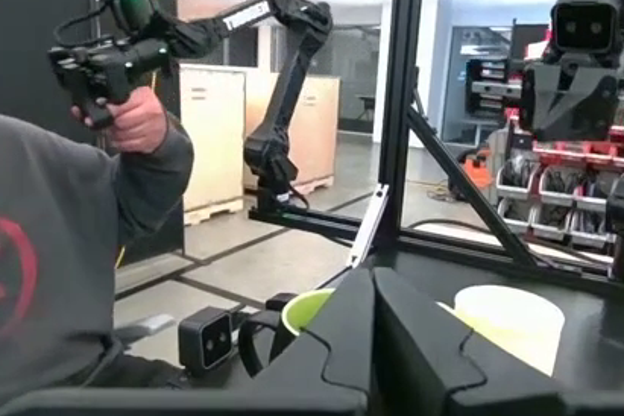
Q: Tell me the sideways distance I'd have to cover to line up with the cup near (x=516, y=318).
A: Right by 14 centimeters.
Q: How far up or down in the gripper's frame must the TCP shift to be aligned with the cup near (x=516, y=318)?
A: Down by 17 centimeters.
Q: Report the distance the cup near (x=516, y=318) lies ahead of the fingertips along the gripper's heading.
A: ~24 centimeters.
